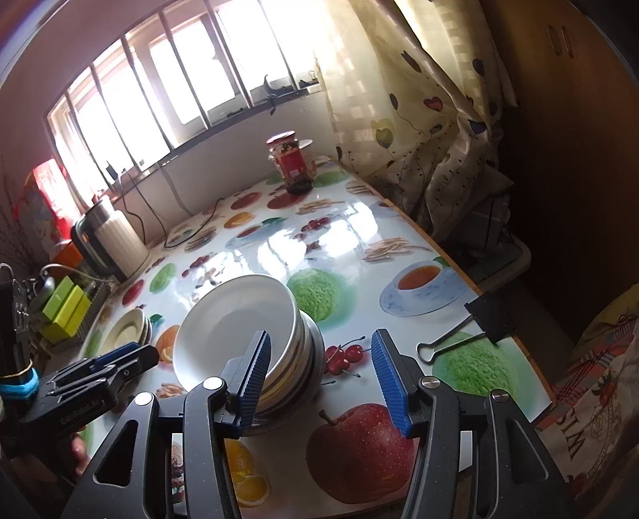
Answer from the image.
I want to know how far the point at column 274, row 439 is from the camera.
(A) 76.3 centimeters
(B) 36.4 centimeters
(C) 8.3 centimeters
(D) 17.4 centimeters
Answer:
D
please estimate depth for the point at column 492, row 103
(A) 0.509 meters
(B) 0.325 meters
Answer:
A
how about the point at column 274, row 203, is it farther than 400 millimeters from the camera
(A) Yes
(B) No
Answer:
A
